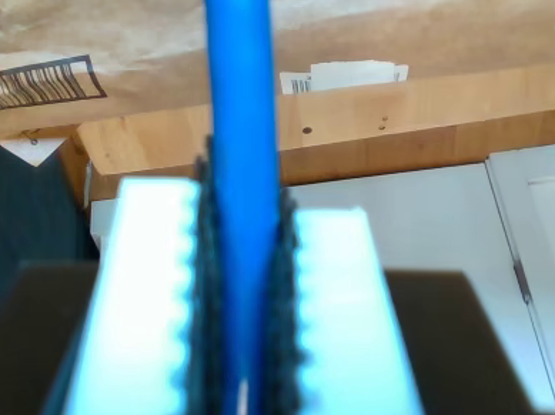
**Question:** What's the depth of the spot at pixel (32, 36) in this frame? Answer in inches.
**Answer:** Approximately 18.8 inches.

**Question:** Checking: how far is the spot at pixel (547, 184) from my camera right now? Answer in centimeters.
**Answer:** That's 210.2 centimeters.

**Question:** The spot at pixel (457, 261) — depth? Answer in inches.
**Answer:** Approximately 78.9 inches.

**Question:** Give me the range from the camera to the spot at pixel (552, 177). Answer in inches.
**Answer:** 83.2 inches.

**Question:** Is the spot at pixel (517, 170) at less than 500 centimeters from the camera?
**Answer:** Yes

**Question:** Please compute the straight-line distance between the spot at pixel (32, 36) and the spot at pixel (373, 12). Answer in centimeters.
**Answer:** About 18.6 centimeters.

